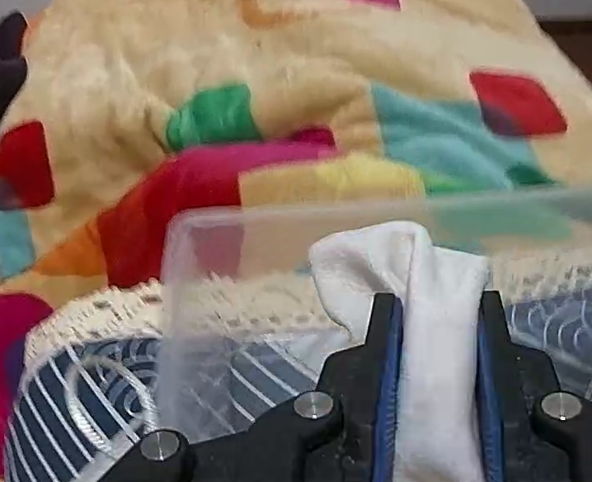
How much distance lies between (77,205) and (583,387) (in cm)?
45.6

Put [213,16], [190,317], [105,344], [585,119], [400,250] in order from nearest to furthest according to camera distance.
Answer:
[400,250], [190,317], [105,344], [585,119], [213,16]

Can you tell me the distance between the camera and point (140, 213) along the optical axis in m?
0.382

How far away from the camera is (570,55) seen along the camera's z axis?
1.502 m

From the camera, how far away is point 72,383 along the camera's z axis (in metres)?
0.214

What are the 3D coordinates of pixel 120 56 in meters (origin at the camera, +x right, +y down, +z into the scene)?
(-0.204, -0.191, 0.513)

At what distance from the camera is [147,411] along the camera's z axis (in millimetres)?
202

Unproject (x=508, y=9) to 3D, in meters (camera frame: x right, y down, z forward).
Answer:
(0.277, -0.316, 0.593)

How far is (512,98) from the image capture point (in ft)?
1.486

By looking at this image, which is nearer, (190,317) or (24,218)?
(190,317)

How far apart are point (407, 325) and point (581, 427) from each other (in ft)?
0.161

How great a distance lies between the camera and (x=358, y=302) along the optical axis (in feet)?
0.414

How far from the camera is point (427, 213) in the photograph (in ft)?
0.583

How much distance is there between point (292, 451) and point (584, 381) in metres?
0.174

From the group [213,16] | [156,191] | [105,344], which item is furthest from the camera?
[213,16]

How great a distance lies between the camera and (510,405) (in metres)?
0.075

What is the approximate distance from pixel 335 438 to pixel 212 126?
412 mm

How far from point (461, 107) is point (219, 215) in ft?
1.138

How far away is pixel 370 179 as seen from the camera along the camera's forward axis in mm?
313

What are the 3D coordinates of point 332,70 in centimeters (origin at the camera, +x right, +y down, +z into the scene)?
(3.0, -15.7, 45.3)

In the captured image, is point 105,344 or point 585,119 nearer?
point 105,344

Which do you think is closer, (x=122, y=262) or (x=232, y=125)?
(x=122, y=262)

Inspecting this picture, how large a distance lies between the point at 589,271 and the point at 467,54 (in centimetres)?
34.7
